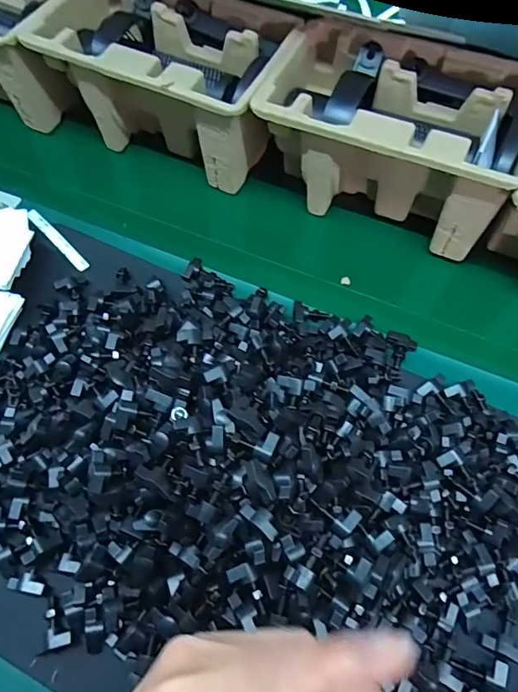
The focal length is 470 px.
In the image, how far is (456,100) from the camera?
0.423 metres

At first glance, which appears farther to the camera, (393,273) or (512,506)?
(393,273)

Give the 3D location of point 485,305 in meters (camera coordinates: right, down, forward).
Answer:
(0.230, -0.041, 0.480)

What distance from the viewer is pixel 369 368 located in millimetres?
377

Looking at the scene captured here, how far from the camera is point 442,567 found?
31.1 cm

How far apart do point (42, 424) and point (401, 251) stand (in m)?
0.383

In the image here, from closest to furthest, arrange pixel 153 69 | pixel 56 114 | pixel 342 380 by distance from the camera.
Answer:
pixel 342 380 → pixel 153 69 → pixel 56 114

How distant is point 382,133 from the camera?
1.227 ft

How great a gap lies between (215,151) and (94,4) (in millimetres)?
203

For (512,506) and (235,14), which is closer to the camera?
(512,506)

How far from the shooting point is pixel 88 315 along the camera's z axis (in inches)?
15.59

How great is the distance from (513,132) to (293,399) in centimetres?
28.2

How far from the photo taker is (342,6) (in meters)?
0.640

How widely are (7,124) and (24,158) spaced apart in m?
0.040

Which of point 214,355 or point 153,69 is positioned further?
point 153,69

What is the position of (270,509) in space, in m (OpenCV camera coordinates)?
(0.007, 0.099, 0.282)

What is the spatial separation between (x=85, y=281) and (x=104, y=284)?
0.054 ft

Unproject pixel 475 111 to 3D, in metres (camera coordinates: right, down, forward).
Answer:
(0.186, -0.200, 0.409)

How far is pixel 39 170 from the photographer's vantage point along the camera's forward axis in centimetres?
55.1

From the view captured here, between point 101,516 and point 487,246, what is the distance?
0.410 metres

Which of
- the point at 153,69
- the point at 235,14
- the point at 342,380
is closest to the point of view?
the point at 342,380

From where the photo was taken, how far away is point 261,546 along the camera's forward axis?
27.5 centimetres

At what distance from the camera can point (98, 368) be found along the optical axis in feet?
1.090
